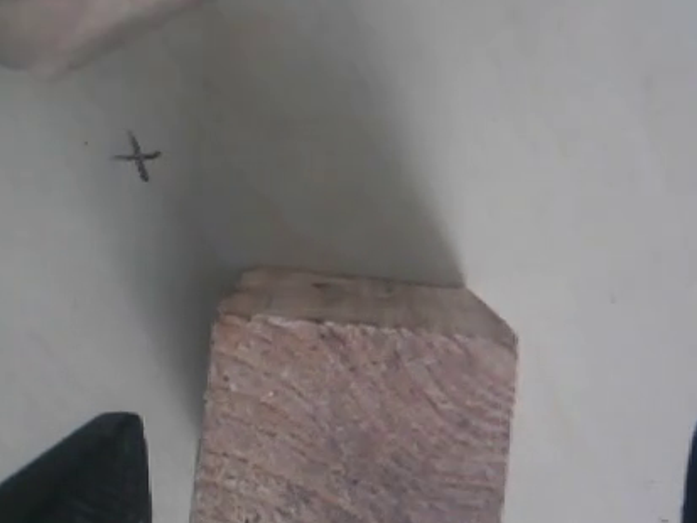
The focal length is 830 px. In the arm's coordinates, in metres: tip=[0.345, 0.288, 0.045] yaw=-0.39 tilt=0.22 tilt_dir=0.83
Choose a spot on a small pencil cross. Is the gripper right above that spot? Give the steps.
Small pencil cross: pixel (137, 154)
Spot straight below the gripper: (406, 435)
Gap right in the image: about -0.053 m
Gap up in the image: about 0.041 m
Image right, in the arm's axes = (cos(yaw), sin(yaw)) = (cos(-0.39), sin(-0.39)) = (0.925, -0.380)
Image up, in the arm's axes = (-sin(yaw), cos(yaw)) = (0.380, 0.925)
Move = gap right * image right + gap up * image up = -0.053 * (0.925, -0.380) + 0.041 * (0.380, 0.925) = (-0.033, 0.058) m
Goal = tip + move = (0.345, 0.288) + (-0.033, 0.058) = (0.312, 0.346) m
Distance to move = sqrt((-0.033)^2 + 0.058^2) = 0.067 m
Lined up (within 0.02 m)? 0.067 >= 0.02, so no
